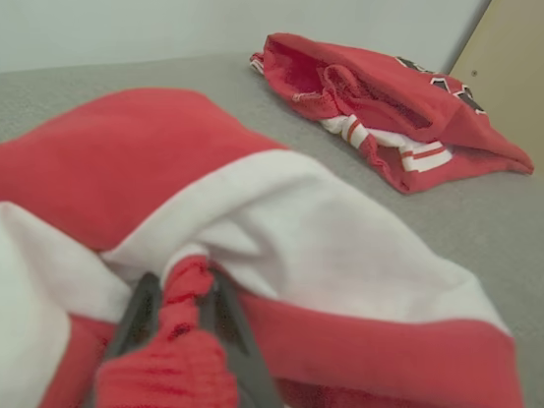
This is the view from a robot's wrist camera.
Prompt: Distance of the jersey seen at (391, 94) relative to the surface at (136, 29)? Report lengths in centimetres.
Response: Around 33.8 centimeters

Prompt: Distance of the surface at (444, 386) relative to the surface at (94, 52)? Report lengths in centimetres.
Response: Around 53.0 centimeters

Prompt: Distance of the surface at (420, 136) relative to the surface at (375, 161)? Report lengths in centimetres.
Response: Around 3.3 centimeters

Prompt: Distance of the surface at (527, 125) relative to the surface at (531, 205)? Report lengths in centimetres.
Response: Around 93.1 centimeters

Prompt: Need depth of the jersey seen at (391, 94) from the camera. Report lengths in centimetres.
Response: Around 34.9 centimeters

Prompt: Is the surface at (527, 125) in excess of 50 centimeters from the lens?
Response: Yes

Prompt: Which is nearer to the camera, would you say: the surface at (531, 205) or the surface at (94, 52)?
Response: The surface at (531, 205)

